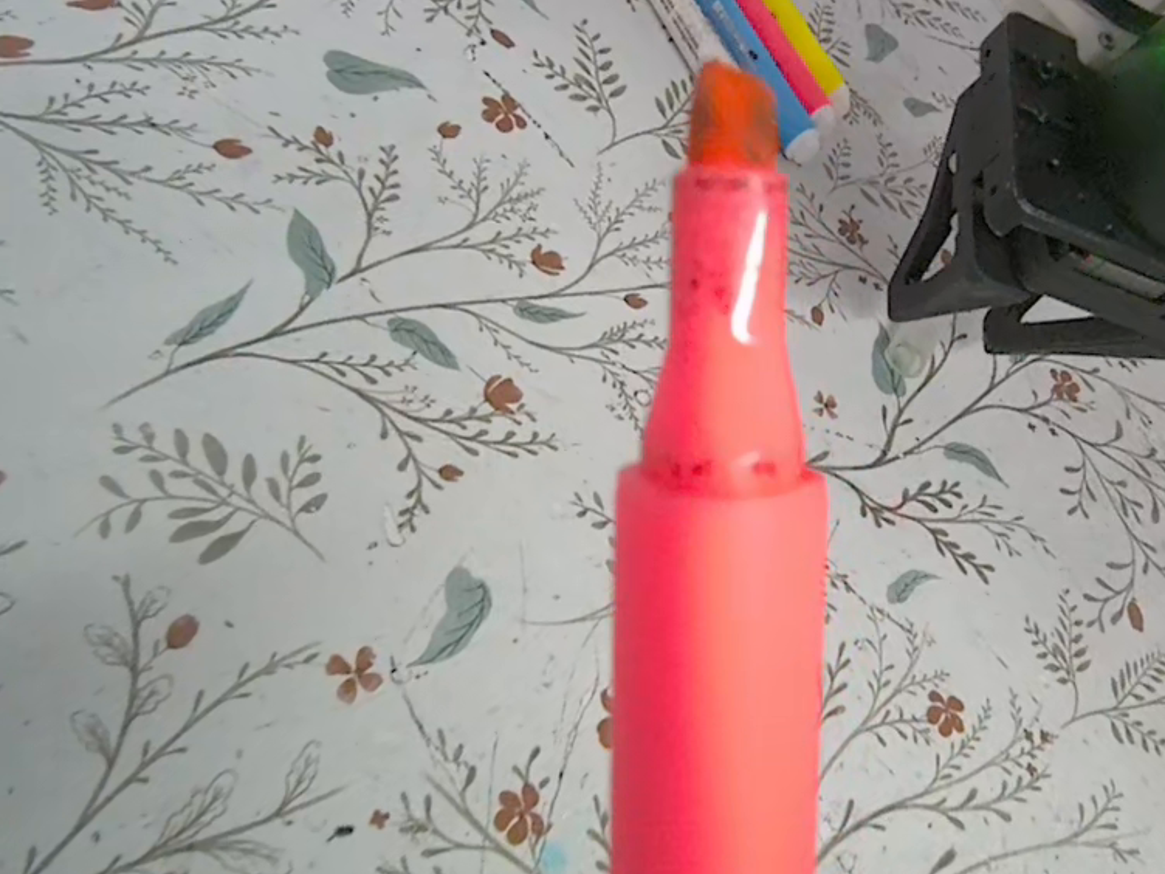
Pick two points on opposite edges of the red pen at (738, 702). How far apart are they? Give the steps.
Actual size ≈ 1.4 cm
Opposite edges: (616, 701), (820, 704)
Size in the image = √((820 - 616)² + (704 - 701)²) = 204 px
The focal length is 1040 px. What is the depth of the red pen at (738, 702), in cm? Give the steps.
Distance from the camera = focal length · actual size / size in the image = 1040 · 1.4 / 204 = 7.1 cm
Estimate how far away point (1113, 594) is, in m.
0.376
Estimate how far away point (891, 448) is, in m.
0.365
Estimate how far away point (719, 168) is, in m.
0.070
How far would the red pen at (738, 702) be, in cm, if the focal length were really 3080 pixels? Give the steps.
Distance from the camera = focal length · actual size / size in the image = 3080 · 1.4 / 204 = 21.1 cm
